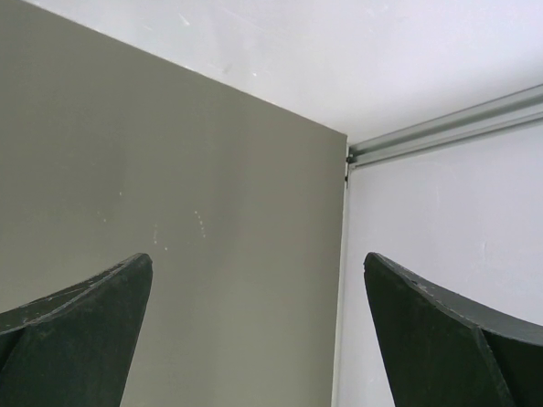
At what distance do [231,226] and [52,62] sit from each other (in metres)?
0.225

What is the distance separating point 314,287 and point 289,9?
31.4cm

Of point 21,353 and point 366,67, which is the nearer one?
point 21,353

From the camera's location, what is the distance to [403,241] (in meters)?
0.477

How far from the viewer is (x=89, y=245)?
310 mm

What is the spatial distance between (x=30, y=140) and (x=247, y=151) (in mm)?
212

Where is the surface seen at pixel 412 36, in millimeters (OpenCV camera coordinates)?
(121, -143, 309)

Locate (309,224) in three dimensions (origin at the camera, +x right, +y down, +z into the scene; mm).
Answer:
(49, 26, 460)

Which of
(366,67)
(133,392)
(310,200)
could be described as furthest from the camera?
(310,200)

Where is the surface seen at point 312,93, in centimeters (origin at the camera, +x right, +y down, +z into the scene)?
(4.7, -12.7, 41.6)

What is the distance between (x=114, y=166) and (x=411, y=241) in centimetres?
36.6

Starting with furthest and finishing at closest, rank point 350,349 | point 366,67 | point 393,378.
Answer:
point 350,349 > point 366,67 > point 393,378

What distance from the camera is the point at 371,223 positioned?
524 millimetres

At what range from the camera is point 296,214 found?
1.472 ft

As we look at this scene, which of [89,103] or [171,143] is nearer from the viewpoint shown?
[89,103]

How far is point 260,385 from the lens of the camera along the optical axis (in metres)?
0.395

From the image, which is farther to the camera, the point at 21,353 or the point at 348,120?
the point at 348,120

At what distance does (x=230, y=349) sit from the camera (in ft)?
1.241

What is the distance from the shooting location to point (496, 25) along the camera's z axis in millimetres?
288

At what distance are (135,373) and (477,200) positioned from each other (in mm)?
404

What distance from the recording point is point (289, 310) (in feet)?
1.405

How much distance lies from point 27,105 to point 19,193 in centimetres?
7.5

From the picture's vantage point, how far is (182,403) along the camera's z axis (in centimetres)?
34.2
